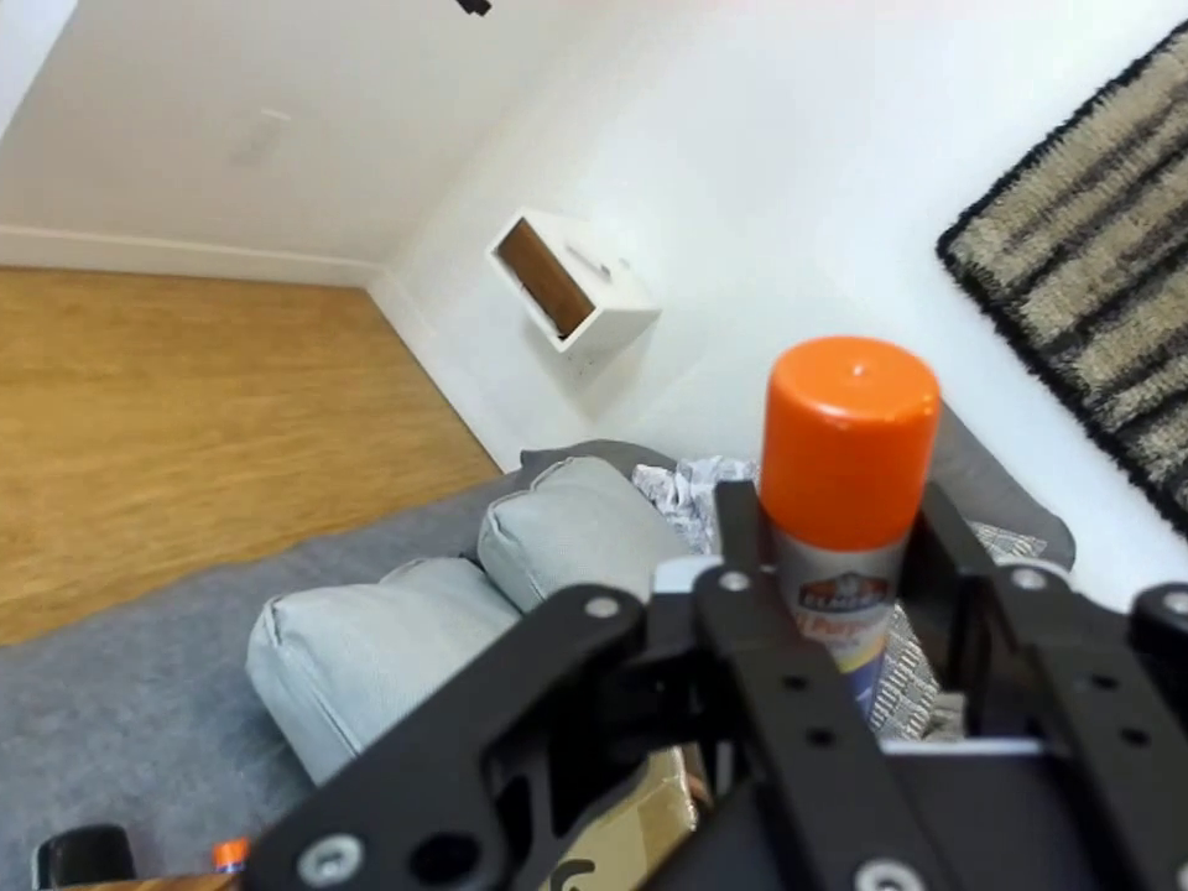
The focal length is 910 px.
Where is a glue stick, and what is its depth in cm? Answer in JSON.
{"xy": [852, 391], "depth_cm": 14.1}
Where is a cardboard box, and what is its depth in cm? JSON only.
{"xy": [632, 837], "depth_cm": 34.5}
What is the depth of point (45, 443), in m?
1.579
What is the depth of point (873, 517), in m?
0.146
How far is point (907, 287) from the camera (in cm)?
210.1
